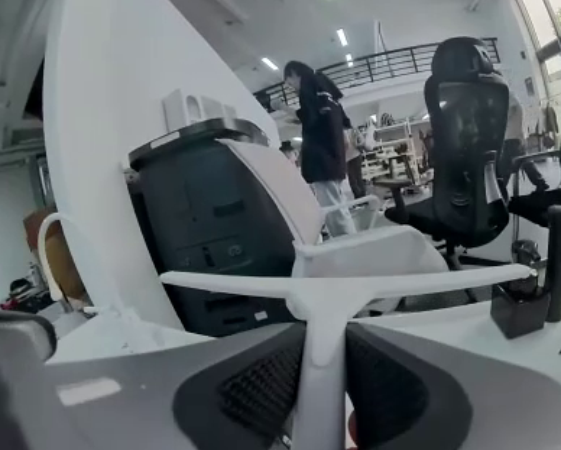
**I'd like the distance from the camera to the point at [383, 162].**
The point at [383, 162] sits 4.346 m from the camera.

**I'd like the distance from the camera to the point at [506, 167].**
The point at [506, 167] sits 0.655 m from the camera.

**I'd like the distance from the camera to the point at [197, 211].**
The point at [197, 211] sits 0.818 m from the camera.

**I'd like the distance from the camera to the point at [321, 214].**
The point at [321, 214] sits 0.877 m from the camera.

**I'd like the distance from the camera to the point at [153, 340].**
The point at [153, 340] sits 0.446 m from the camera.

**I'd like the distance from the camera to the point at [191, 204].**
The point at [191, 204] sits 0.816 m from the camera.

